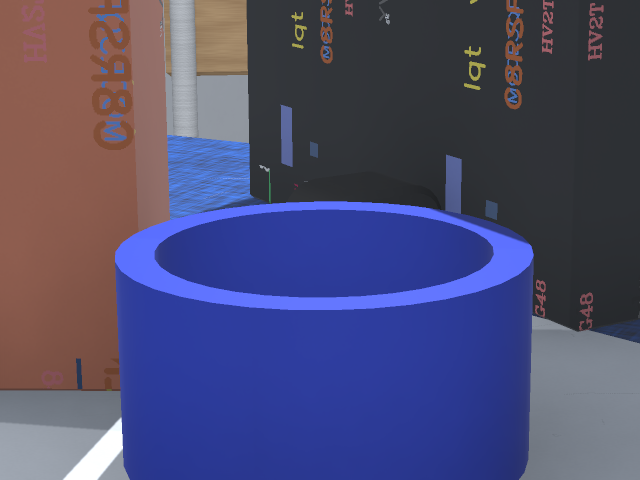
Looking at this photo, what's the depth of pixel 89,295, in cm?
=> 41 cm
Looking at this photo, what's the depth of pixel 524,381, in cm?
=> 35 cm
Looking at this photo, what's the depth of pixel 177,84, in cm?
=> 179 cm
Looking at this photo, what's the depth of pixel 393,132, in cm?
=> 53 cm
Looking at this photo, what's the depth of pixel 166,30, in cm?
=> 179 cm
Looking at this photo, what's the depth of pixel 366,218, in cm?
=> 40 cm
